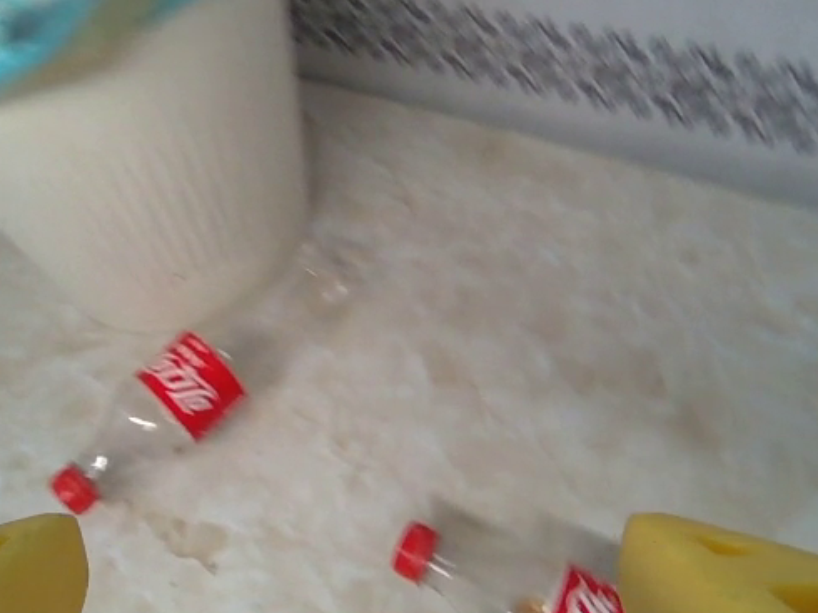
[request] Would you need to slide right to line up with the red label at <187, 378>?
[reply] No
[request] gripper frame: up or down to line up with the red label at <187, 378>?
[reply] To aim directly at the red label at <187, 378>, the end effector must shift, in its own frame, down.
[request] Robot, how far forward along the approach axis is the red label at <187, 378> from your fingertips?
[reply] The fingertips would draw level with the red label at <187, 378> after a forward move of 28.0 cm.
